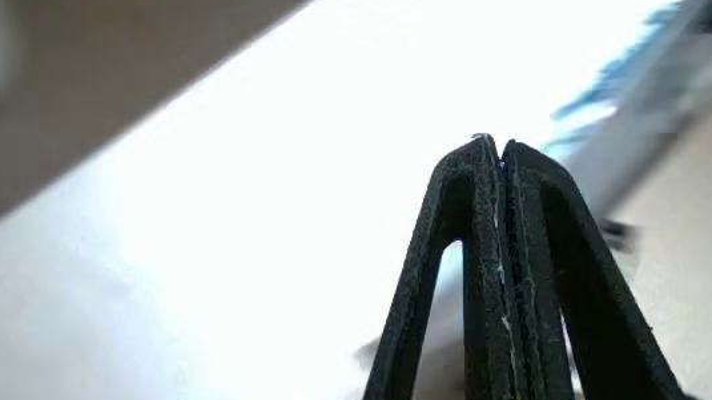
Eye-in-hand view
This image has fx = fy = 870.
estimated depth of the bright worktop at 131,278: 43.3cm.
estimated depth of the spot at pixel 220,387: 40.6cm.
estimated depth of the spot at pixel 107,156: 47.0cm.
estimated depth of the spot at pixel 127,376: 40.7cm.
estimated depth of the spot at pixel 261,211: 45.1cm.
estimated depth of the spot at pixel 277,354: 41.4cm.
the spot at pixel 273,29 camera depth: 51.7cm.
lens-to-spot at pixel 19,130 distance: 47.9cm.
